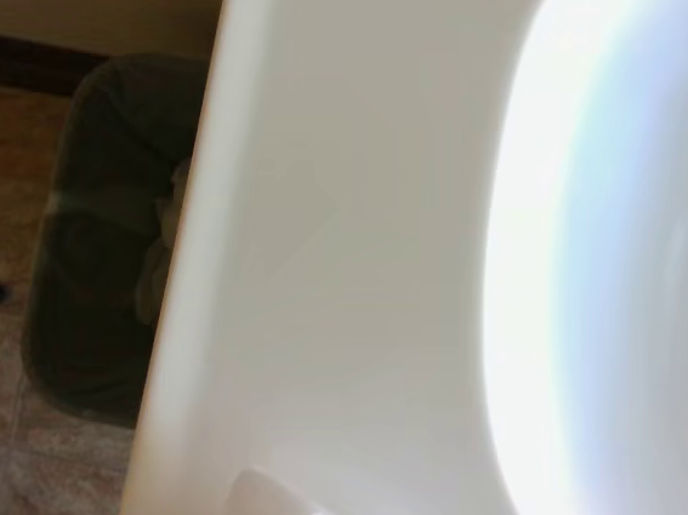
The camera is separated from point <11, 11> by 931 millimeters.
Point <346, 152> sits 251 millimeters from the camera.
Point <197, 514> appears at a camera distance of 245 millimeters.
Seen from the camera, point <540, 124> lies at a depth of 266 millimeters.
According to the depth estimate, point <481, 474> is 249 millimeters from the camera.
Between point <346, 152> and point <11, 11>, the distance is 844 millimeters.
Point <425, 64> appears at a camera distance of 254 millimeters.
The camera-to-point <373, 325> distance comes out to 249 millimeters.
